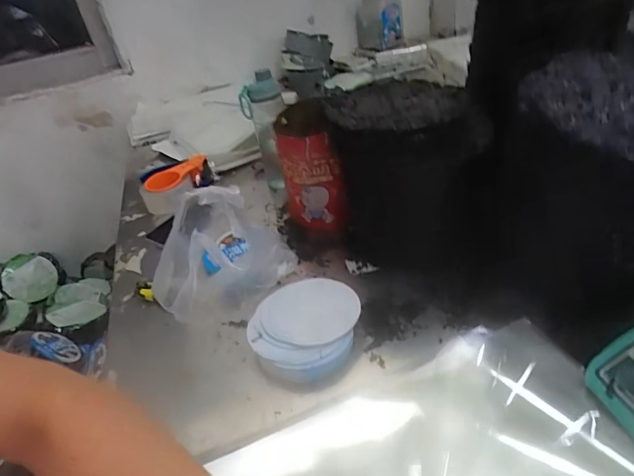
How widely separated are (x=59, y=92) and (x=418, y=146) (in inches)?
50.65

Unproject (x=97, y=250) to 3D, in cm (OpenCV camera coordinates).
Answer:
(-81.5, 4.5, 163.8)

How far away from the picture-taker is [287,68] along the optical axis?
139.8 centimetres

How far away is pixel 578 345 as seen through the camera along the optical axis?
0.576m

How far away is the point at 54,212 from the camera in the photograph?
1.553 m

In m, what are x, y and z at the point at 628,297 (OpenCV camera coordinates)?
(0.381, 0.073, 0.539)

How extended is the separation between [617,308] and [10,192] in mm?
1708

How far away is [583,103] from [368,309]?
346mm

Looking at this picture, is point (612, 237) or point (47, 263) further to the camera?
point (47, 263)

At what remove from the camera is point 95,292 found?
1.369 metres

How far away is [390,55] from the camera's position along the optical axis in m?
1.497

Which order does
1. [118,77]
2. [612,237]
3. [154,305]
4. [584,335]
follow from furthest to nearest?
[118,77]
[154,305]
[584,335]
[612,237]

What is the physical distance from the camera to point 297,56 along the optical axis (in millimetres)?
1324

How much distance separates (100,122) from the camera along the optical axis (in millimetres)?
1451

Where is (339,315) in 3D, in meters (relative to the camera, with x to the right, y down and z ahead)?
(0.029, 0.099, 0.558)

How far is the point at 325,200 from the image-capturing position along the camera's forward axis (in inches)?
28.91

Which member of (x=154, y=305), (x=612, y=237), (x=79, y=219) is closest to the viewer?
(x=612, y=237)

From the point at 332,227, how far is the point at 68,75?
1.124 metres

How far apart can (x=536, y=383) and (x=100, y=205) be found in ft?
4.978

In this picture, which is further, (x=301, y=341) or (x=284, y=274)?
(x=284, y=274)

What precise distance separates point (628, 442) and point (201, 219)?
1.934ft

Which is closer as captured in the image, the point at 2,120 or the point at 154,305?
the point at 154,305

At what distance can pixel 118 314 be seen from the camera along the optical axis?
69.1cm
